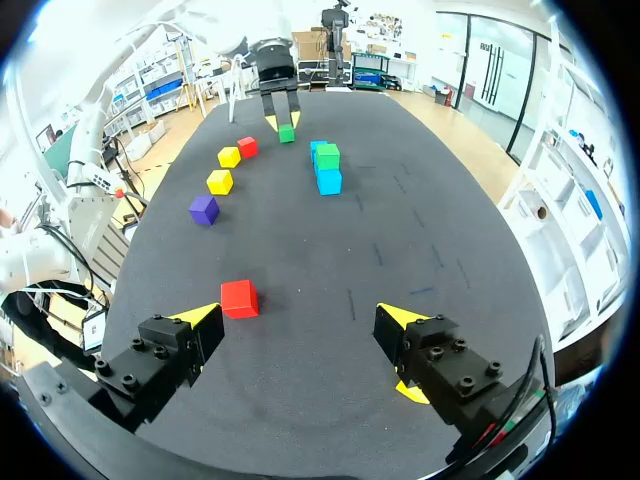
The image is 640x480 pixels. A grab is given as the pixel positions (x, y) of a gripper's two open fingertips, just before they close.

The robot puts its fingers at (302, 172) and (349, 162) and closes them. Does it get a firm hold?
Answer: Yes

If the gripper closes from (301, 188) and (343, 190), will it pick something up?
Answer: No

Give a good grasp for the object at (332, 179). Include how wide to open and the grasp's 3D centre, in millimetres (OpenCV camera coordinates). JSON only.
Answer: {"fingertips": [[310, 171], [344, 168]], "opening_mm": 52, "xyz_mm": [32, -94, 302]}

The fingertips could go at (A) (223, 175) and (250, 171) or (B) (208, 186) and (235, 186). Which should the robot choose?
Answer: B

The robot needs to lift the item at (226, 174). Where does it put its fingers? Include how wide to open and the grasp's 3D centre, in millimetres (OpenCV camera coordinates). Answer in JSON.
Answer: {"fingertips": [[201, 191], [242, 184]], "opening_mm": 75, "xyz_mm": [-140, -75, 325]}

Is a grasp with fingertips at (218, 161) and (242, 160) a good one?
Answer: Yes

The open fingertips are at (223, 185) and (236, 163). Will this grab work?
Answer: No

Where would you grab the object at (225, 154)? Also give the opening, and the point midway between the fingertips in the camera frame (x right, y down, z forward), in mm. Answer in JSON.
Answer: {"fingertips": [[215, 162], [246, 161]], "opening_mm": 72, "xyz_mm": [-147, -138, 374]}

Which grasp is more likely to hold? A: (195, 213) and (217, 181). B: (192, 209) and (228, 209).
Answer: B

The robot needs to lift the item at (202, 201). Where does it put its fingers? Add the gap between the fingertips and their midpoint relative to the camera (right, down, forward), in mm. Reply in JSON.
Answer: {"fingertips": [[194, 233], [218, 196]], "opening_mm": 75, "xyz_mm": [-147, -28, 289]}

